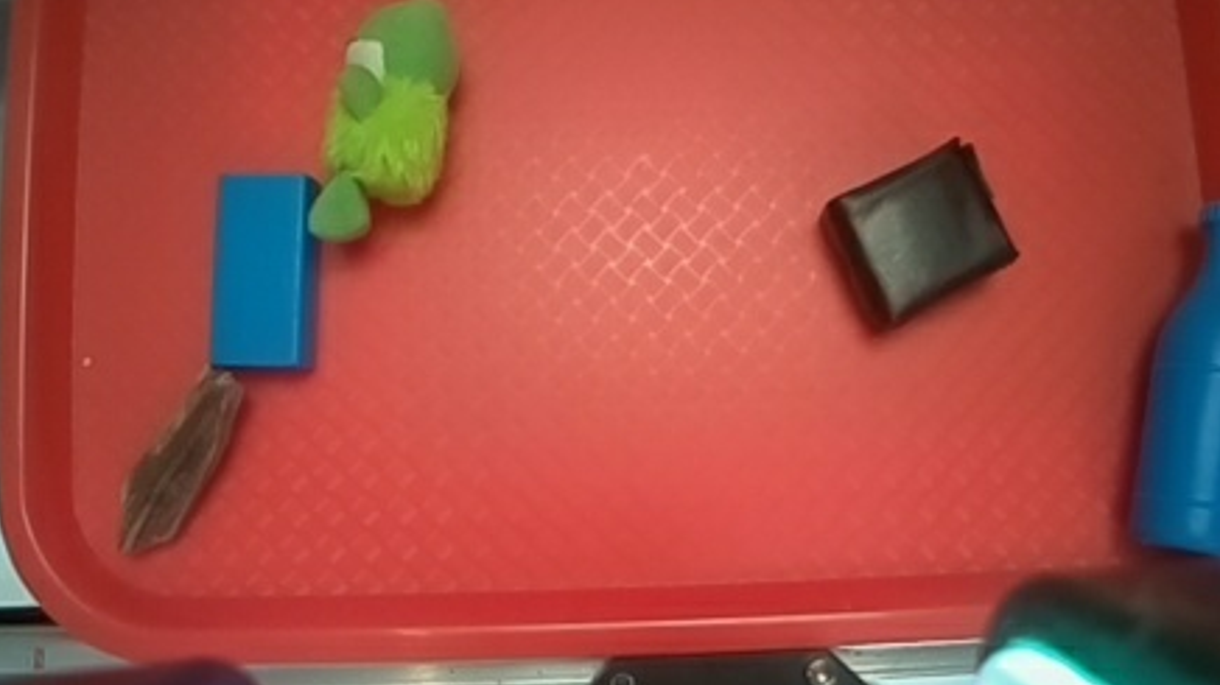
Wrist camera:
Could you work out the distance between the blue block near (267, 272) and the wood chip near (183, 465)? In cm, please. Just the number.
6.5
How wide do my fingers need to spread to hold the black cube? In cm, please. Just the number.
5.1
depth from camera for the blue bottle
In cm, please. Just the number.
27.9
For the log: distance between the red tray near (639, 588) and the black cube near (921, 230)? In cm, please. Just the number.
14.3
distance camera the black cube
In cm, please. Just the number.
28.4
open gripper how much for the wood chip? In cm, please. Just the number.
2.2
